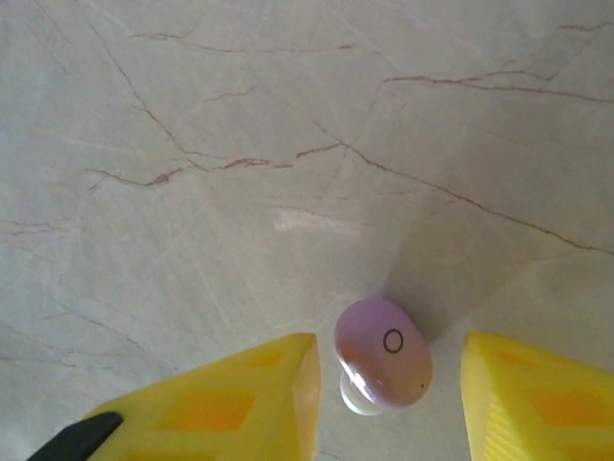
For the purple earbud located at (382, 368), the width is 0.7 in.
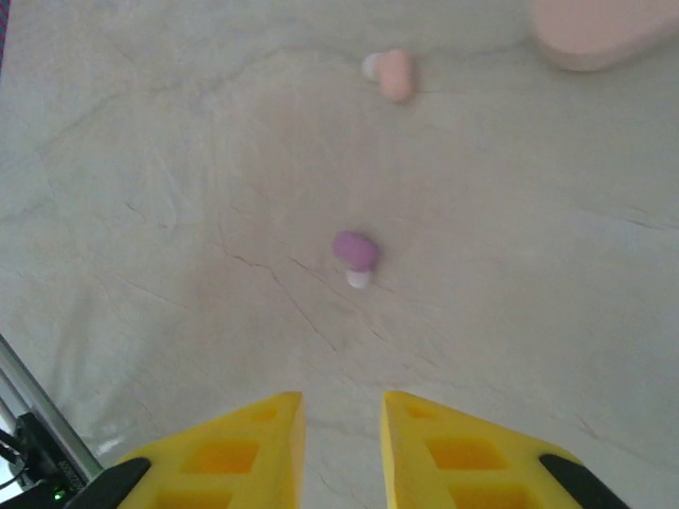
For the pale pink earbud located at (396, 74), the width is 0.8 in.
